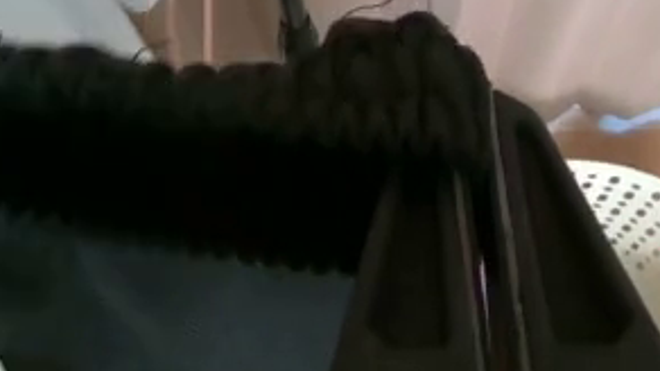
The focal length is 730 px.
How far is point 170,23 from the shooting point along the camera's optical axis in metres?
1.025

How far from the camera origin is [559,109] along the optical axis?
1373mm

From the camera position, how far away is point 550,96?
1.320m

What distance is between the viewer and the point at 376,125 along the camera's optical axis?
0.105 m

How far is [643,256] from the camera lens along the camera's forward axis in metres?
1.243

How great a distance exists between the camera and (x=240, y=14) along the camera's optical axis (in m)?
1.112

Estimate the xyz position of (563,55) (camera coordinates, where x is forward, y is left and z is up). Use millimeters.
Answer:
(1179, -386, 215)

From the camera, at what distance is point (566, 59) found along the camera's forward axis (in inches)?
46.75

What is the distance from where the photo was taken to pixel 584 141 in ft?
4.816

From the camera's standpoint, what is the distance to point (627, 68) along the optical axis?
1217 millimetres
